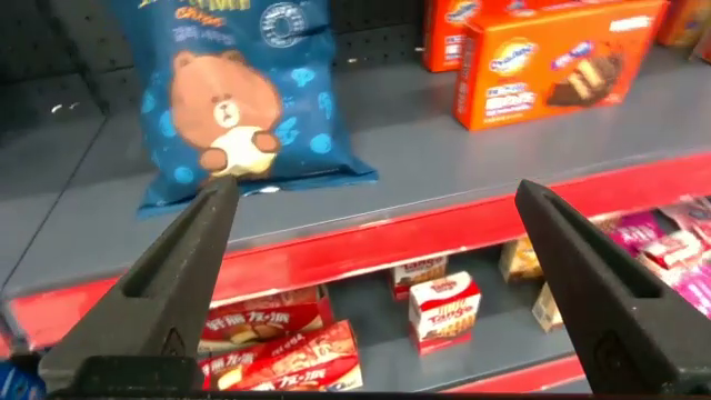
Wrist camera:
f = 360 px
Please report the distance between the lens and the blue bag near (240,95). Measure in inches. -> 10.0 in.
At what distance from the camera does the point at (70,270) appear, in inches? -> Around 10.2 in.
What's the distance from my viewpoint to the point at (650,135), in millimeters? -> I'd estimate 314 mm.
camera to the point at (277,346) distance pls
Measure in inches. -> I'd say 19.7 in.
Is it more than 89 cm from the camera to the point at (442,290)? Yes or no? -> no
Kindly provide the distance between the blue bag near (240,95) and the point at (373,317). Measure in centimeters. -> Best guess: 46.8 cm.
